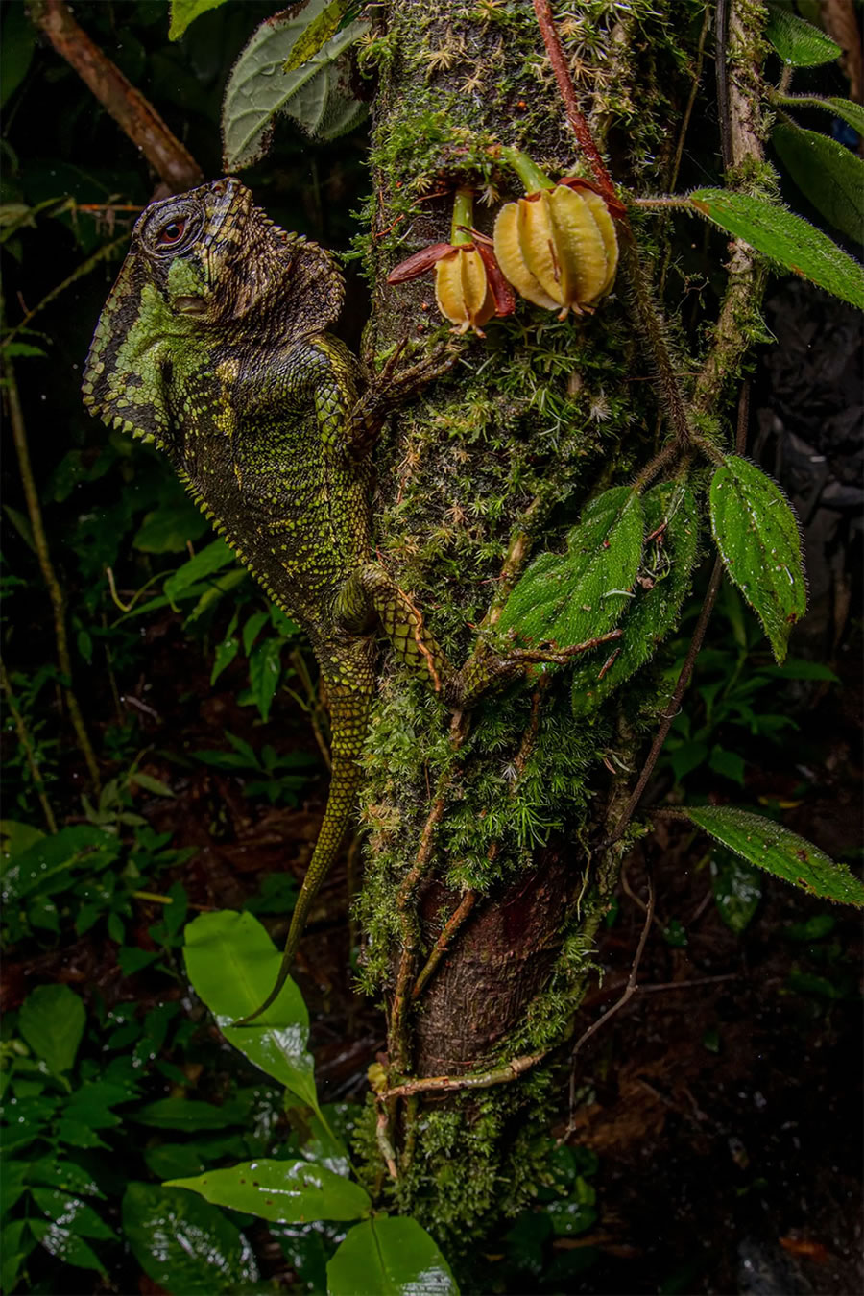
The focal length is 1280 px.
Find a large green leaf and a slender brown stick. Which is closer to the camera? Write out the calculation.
Large green leaf: at (651, 593), depth ~ 27.7 cm
Slender brown stick: at (616, 1004), depth ~ 32.6 cm
Depths: 27.7 < 32.6
Answer: large green leaf
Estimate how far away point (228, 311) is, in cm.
33.7
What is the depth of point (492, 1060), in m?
0.329
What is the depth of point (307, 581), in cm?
34.9
